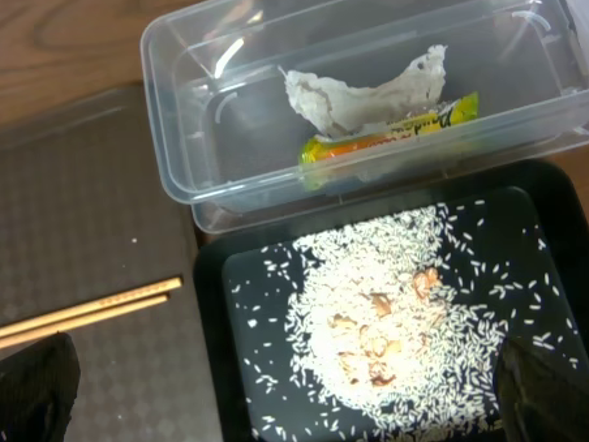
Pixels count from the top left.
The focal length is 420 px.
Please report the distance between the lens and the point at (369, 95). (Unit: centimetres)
33.1 centimetres

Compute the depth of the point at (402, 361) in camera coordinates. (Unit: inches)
12.5 inches

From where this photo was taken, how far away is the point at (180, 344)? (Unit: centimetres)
34.1 centimetres

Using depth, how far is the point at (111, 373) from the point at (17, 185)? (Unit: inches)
7.7 inches

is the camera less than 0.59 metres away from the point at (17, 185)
yes

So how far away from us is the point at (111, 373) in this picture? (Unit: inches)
13.6 inches

